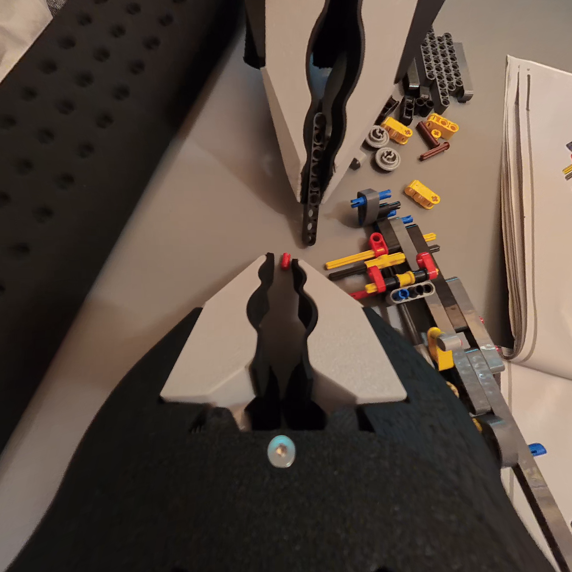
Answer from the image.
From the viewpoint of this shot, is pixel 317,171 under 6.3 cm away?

No.

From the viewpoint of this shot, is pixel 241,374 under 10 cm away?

Yes.

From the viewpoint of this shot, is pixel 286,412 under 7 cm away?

No.

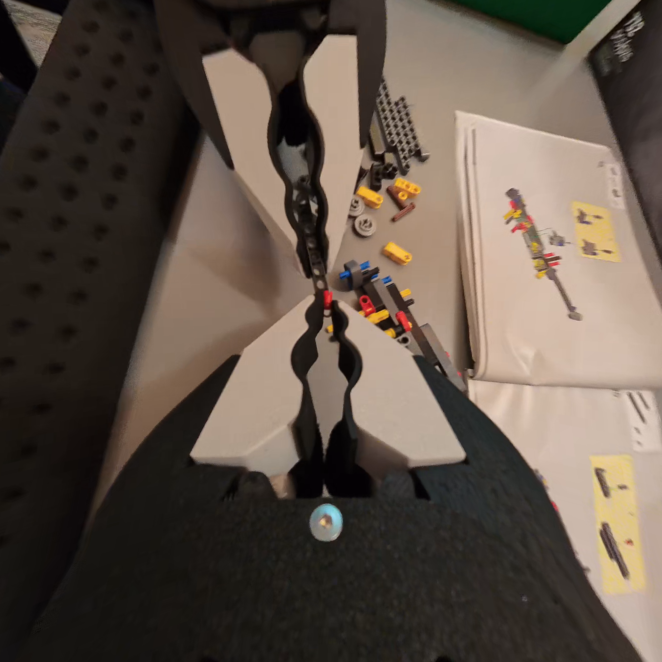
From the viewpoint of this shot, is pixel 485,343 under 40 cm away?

Yes.

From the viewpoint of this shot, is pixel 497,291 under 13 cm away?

No.

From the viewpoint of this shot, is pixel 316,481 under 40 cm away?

Yes.

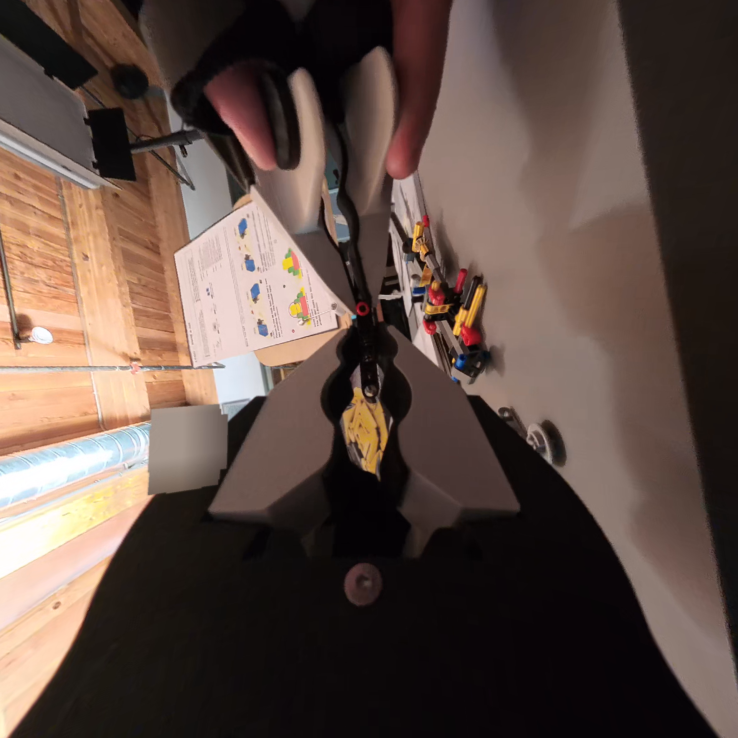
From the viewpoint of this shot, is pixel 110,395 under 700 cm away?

Yes.

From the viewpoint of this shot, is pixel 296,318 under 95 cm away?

Yes.

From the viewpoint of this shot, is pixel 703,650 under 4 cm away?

No.

